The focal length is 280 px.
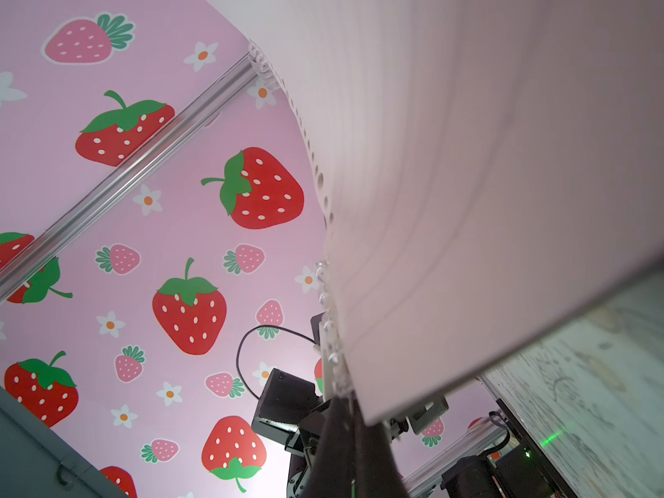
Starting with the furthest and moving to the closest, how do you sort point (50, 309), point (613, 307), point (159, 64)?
1. point (50, 309)
2. point (159, 64)
3. point (613, 307)

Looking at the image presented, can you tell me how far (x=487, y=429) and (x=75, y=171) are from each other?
1066 millimetres

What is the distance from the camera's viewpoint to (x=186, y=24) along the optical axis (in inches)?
22.26

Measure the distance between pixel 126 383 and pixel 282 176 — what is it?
24.11 inches

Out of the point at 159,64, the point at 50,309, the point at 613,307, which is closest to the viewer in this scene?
the point at 613,307

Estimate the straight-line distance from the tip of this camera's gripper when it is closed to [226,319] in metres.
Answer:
0.67

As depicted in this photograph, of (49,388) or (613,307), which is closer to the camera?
(613,307)

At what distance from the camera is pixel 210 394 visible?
2.376ft

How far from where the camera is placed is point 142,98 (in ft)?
1.99

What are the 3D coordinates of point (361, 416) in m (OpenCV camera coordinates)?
(0.008, 0.044, 0.078)

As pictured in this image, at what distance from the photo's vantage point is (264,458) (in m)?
0.74

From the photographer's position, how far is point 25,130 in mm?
599

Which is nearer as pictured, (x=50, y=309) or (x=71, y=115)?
(x=71, y=115)

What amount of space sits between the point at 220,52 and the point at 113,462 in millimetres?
958

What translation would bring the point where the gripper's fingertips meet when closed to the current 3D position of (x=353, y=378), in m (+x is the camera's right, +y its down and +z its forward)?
(0.000, -0.009, 0.000)

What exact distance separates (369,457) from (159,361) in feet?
2.67

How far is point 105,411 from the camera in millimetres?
739

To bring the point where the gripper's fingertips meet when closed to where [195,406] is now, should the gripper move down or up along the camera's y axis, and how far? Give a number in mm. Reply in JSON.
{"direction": "down", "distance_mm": 319}

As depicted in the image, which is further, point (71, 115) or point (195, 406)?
point (195, 406)

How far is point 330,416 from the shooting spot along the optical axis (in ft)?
0.26

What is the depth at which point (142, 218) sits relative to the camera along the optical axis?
68.2cm

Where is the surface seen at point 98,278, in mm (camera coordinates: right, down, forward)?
(-551, 64, 705)

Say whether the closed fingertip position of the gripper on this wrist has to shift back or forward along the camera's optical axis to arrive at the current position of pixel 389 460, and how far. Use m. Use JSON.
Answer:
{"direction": "back", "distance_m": 0.031}

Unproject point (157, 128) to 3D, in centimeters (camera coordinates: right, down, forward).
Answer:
(-37.2, -24.1, 62.6)

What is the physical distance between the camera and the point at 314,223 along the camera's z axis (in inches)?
26.50

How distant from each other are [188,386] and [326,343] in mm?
757

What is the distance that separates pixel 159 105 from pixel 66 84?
153 mm
